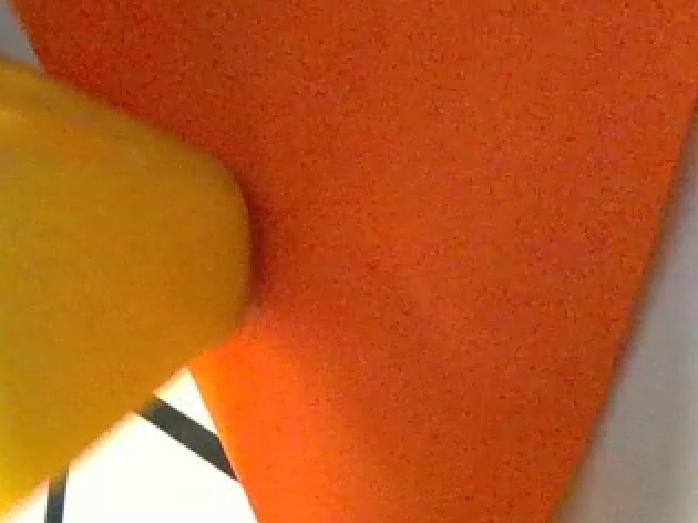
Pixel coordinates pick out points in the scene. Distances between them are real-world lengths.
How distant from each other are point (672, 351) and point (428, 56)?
3.0 centimetres

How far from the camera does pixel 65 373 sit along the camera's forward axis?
0.231 ft

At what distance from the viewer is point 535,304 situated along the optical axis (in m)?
0.072

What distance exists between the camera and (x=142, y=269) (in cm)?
7.6

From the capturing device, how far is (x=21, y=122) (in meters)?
0.071

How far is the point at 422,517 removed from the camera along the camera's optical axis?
0.081m

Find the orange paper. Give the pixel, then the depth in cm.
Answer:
[430,173], 7.5 cm

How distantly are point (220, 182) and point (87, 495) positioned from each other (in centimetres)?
5.6

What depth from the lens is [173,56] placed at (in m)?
0.090

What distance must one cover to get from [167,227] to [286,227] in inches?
0.51

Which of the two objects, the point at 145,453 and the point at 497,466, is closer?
the point at 497,466

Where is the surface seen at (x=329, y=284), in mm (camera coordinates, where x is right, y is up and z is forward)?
(-2, -2, 84)

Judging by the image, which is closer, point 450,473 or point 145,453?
point 450,473

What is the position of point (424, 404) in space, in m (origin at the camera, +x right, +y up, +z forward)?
(0.007, -0.013, 0.079)

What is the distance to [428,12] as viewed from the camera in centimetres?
7.3

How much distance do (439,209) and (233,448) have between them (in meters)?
0.039

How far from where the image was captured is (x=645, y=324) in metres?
0.068
